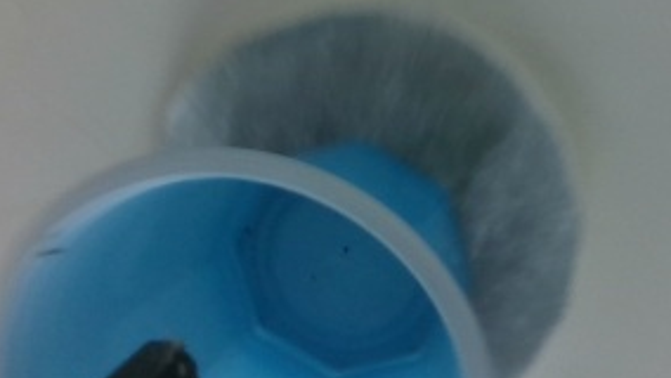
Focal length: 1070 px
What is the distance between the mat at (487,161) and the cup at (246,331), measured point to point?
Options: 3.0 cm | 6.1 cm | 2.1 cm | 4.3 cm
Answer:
6.1 cm
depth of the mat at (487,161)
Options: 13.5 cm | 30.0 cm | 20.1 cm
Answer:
20.1 cm
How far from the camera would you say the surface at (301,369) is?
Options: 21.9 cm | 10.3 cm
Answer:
21.9 cm
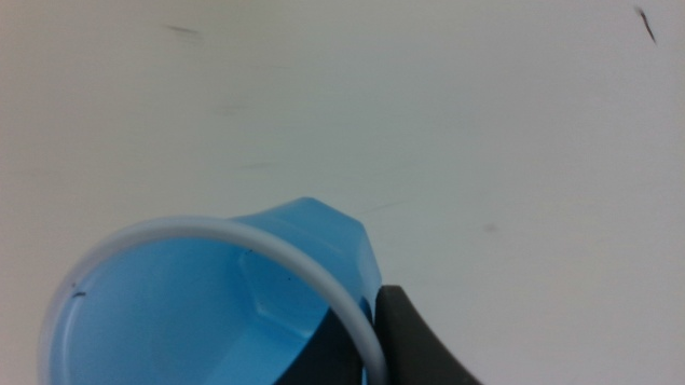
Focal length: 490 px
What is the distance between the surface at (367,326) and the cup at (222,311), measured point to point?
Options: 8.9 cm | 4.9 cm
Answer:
8.9 cm
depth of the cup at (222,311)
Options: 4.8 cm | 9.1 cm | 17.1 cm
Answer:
17.1 cm
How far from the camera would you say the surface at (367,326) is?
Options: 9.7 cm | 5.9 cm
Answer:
9.7 cm
